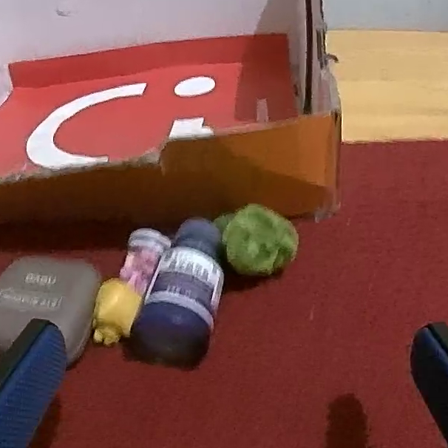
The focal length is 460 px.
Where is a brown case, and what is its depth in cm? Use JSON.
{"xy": [38, 301], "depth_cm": 16.0}
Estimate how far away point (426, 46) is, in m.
0.437
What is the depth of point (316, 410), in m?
0.137
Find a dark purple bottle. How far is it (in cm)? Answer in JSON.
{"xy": [182, 294], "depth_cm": 15.1}
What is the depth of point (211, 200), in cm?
20.6
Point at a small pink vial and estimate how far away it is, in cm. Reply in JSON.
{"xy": [141, 255], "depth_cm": 18.3}
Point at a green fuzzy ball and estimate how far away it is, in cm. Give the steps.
Location: (262, 239)
Endpoints: (249, 204), (268, 277)
Apparent size = sqrt((268 - 249)^2 + (277 - 204)^2) = 75 px
True size ≈ 3.0 cm
Depth = focal length * true size / apparent size = 460 * 3.0 / 75 = 18.4 cm
